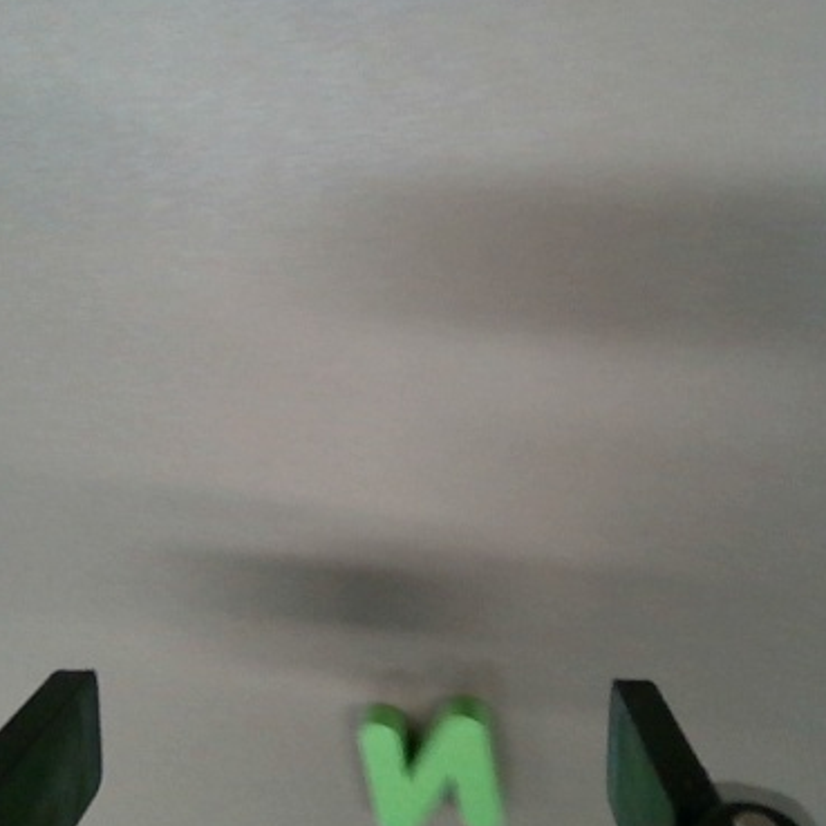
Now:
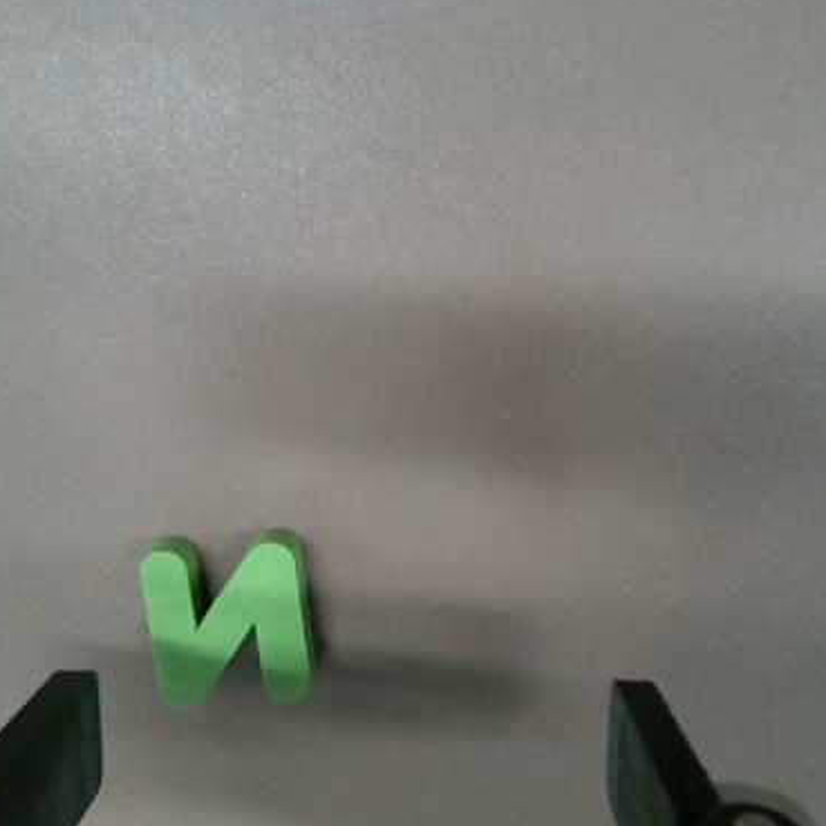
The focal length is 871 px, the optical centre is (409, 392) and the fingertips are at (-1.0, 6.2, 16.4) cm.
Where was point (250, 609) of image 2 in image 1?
[450, 769]
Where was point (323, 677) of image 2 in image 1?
[508, 812]
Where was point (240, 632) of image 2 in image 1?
[442, 788]
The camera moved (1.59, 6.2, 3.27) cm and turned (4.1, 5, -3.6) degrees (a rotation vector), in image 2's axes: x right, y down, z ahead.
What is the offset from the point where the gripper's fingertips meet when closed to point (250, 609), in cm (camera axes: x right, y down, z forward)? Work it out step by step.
Match in image 1: (450, 769)
Lens distortion: small
Corrected for the turn = (450, 769) rotated by (-4.1, -5, 3.6) degrees = (347, 845)
Shift in y = 845 - 609 = 236 px
Pixels from centre = 845 - 392 = 453 px
Depth = (focal length * move down - pixels from centre * move ahead) / shift = (871 * 6.2 - 453 * 3.27) / 236 = (5400.2 - 1481.31) / 236 = 3918.89 / 236 = 16.6 cm
Right of the camera = (x - centre x) * depth / focal length = (250 - 409) * 16.6 / 871 = -3.0 cm
Down from the camera = (y - centre y) * depth / focal length = (609 - 392) * 16.6 / 871 = 4.1 cm
Offset = (right, down, depth) - fingertips = (-3.0, 4.1, 16.6) - (-1.0, 6.2, 16.4) = (-2.0, -2.1, 0.2) cm
Is that point where the fingertips would close? no
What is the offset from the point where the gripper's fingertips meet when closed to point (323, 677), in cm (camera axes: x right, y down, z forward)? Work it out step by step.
Match in image 1: (508, 812)
Lens distortion: small
Corrected for the turn = (508, 812) rotated by (-4.1, -5, 3.6) degrees = (405, 893)
Shift in y = 893 - 677 = 216 px
Pixels from centre = 893 - 392 = 501 px
Depth = (focal length * move down - pixels from centre * move ahead) / shift = (871 * 6.2 - 501 * 3.27) / 216 = (5400.2 - 1638.27) / 216 = 3761.93 / 216 = 17.4 cm
Right of the camera = (x - centre x) * depth / focal length = (323 - 409) * 17.4 / 871 = -1.7 cm
Down from the camera = (y - centre y) * depth / focal length = (677 - 392) * 17.4 / 871 = 5.7 cm
Offset = (right, down, depth) - fingertips = (-1.7, 5.7, 17.4) - (-1.0, 6.2, 16.4) = (-0.7, -0.5, 1.0) cm
Is that point where the fingertips would close? maybe
